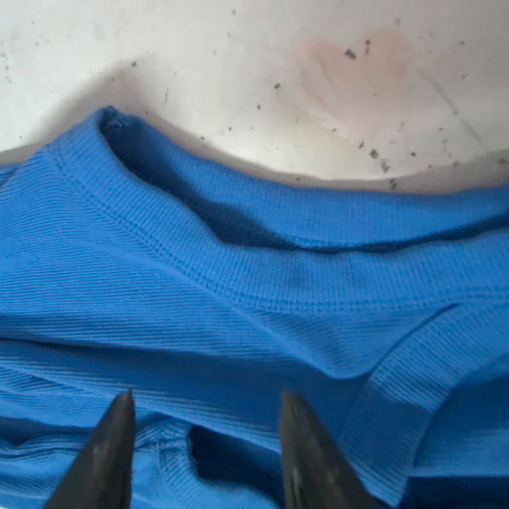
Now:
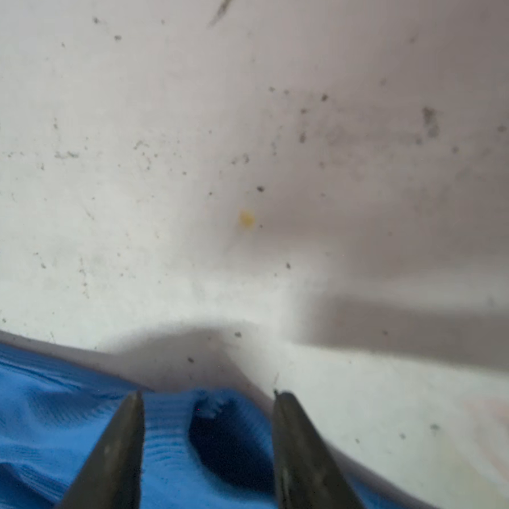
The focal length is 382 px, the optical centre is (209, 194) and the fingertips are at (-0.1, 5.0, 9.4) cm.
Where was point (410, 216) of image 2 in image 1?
out of view
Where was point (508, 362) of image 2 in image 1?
[310, 3]
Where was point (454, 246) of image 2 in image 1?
out of view
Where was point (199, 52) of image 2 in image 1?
out of view
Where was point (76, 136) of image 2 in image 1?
out of view
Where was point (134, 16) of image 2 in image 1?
out of view
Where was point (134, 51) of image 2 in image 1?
out of view
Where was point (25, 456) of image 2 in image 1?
out of view
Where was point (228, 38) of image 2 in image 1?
out of view
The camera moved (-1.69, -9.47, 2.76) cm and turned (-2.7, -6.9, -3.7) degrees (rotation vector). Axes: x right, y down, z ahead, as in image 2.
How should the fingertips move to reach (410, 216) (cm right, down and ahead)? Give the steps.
Match in image 1: out of view, so can't triangulate
Depth by eye: about 8.5 cm
Right of the camera = (x - centre x) * depth / focal length = (410 - 209) * 8.5 / 382 = 4.5 cm
Down from the camera = (y - centre y) * depth / focal length = (216 - 194) * 8.5 / 382 = 0.5 cm
From the fingertips = (right, down, depth) - fingertips = (4.5, 0.5, 8.5) - (-0.1, 5.0, 9.4) = (4.6, -4.5, -0.9) cm
If I closed now, would that point be between the fingertips? no
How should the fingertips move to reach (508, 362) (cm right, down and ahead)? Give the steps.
Match in image 1: (310, 3)
Lens distortion: small
Without the rotation = (310, 3) rotated by (2.7, 6.9, 3.7) degrees = (378, -20)
Disparity in y = -20 - 362 = -382 px
Pixels from centre = -20 - 194 = -214 px
Depth = (focal length * move down - pixels from centre * move ahead) / disparity = (382 * (-9.47) - (-214) * 2.76) / (-382) = (-3617.54 - (-590.64)) / (-382) = -3026.9 / (-382) = 7.9 cm
Right of the camera: about 6.2 cm
Down from the camera: about 3.3 cm
From the fingertips = (right, down, depth) - fingertips = (6.2, 3.3, 7.9) - (-0.1, 5.0, 9.4) = (6.3, -1.7, -1.5) cm
If I closed now, would that point be between the fingertips? no
